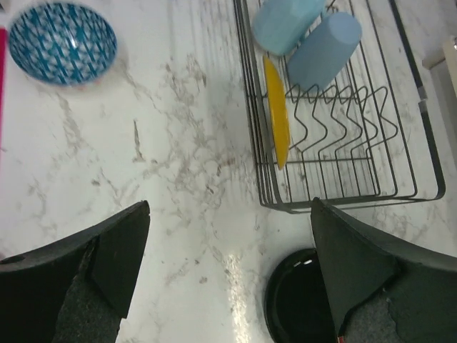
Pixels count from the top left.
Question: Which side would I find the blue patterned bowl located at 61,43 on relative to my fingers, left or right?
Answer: Left.

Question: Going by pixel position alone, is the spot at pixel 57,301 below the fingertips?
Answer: Yes.

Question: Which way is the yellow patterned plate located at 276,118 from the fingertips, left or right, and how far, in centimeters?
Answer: Right: 5 centimeters.

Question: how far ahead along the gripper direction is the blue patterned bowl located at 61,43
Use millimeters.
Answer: Roughly 289 millimeters.

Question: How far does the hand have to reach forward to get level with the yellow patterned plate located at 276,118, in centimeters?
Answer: Roughly 16 centimeters.

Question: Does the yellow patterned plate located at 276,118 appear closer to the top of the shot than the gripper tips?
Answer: Yes.

